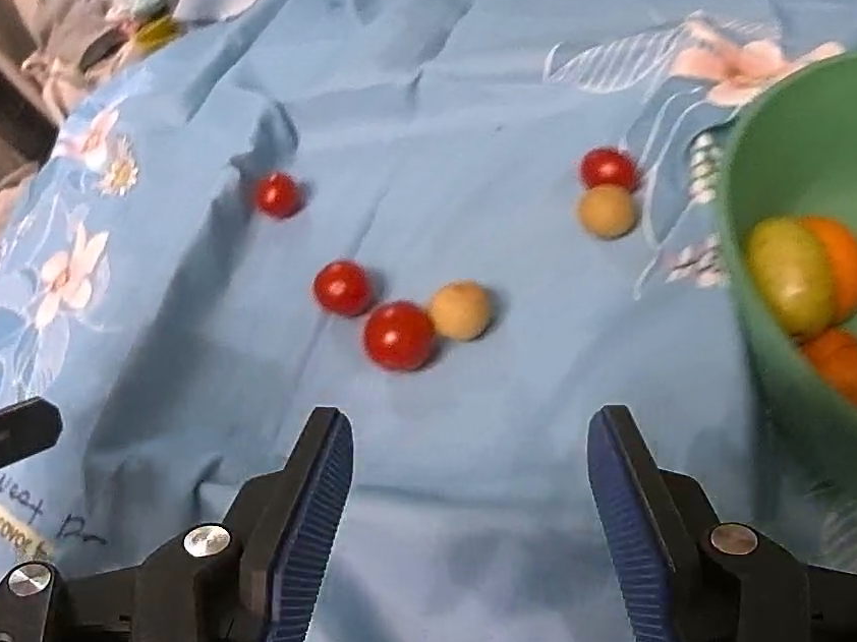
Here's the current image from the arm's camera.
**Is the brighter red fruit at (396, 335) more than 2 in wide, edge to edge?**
no

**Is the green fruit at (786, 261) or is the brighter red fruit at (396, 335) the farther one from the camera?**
the brighter red fruit

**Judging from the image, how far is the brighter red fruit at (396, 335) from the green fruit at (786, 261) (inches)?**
about 6.1 in

